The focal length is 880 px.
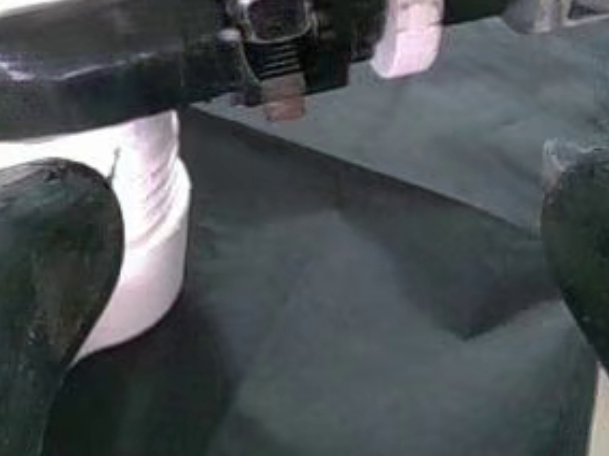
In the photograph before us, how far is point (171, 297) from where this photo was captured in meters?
0.273

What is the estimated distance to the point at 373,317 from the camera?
0.295 metres

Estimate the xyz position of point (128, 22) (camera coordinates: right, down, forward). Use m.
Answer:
(-0.034, -0.040, 0.167)

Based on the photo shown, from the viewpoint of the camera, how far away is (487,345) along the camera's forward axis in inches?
11.28

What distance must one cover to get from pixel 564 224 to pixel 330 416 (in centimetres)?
17.4

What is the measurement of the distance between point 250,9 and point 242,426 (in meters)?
0.136

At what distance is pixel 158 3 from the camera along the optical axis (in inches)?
6.65

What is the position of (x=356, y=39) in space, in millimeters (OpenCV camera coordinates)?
(11, -39, 180)

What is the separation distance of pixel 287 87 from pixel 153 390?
12.1 centimetres

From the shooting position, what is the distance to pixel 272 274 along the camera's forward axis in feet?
1.006

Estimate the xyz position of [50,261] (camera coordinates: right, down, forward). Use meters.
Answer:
(-0.023, 0.003, 0.080)

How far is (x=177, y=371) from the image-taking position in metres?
0.267

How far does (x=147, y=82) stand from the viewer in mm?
169

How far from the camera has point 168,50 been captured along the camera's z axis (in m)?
0.167

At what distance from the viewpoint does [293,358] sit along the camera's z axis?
10.92 inches

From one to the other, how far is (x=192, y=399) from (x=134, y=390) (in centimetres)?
1.7
